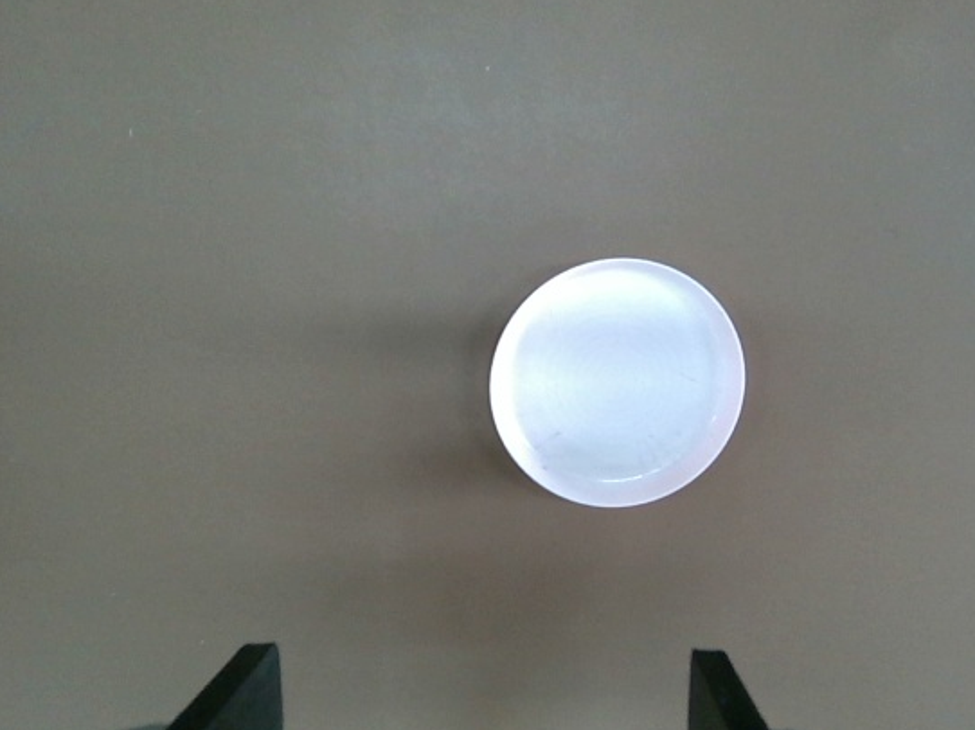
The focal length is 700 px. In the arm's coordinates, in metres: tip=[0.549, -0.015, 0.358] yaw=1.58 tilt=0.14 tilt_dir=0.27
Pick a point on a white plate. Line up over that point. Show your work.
White plate: pixel (617, 364)
Going straight down, the gripper lands at: (499, 377)
Error right in the image ≈ 0.087 m
Error up in the image ≈ 0.007 m
Image right, in the arm's axes = (cos(yaw), sin(yaw)) = (cos(1.58), sin(1.58)) = (-0.009, 1.000)
Image up, in the arm's axes = (-sin(yaw), cos(yaw)) = (-1.000, -0.009)
Move = error right * image right + error up * image up = 0.087 * (-0.009, 1.000) + 0.007 * (-1.000, -0.009) = (-0.008, 0.087) m
New position = tip + move = (0.549, -0.015) + (-0.008, 0.087) = (0.541, 0.072) m
Distance to move = sqrt((-0.008)^2 + 0.087^2) = 0.087 m
Already lined up (within 0.02 m)? 0.087 >= 0.02, so no
